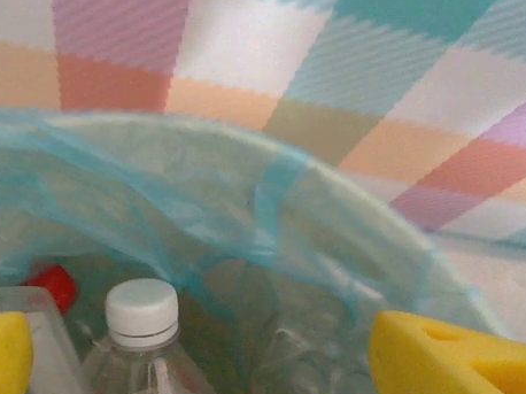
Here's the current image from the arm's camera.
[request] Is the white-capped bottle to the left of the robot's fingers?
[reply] Yes.
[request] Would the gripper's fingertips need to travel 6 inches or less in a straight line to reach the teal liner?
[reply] Yes.
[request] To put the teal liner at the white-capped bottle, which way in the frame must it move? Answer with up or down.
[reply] Down.
